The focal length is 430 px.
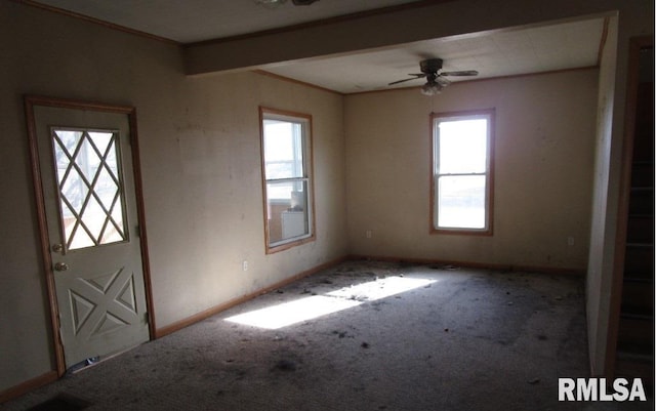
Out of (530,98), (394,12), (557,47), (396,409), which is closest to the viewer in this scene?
(396,409)

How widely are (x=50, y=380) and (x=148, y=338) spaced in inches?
32.4

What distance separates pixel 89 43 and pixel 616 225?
3908 mm

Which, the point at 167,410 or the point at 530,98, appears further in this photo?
the point at 530,98

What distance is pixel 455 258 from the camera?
20.4 feet

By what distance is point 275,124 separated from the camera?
5.48 metres

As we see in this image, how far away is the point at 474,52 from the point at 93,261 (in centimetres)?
400

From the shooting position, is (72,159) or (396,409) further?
(72,159)

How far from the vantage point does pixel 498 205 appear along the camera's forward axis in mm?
5871

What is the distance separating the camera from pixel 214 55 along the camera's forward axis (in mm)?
3912

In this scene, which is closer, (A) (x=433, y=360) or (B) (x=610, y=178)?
(B) (x=610, y=178)

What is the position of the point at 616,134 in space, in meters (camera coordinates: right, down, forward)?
(1.77, -0.43, 2.63)

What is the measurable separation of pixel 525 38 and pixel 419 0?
1479 millimetres

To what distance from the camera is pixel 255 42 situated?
3.69 m

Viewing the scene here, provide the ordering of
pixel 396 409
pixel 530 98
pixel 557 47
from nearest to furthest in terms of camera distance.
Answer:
pixel 396 409, pixel 557 47, pixel 530 98

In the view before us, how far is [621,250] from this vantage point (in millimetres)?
2656

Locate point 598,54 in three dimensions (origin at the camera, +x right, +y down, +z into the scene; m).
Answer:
(2.88, -1.61, 4.59)

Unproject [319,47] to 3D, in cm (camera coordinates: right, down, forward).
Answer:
(-7, -126, 344)

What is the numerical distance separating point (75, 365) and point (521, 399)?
316cm

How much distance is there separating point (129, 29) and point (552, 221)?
17.3 feet

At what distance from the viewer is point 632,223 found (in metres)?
3.20

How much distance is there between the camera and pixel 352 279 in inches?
223

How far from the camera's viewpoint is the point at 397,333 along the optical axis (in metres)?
3.79
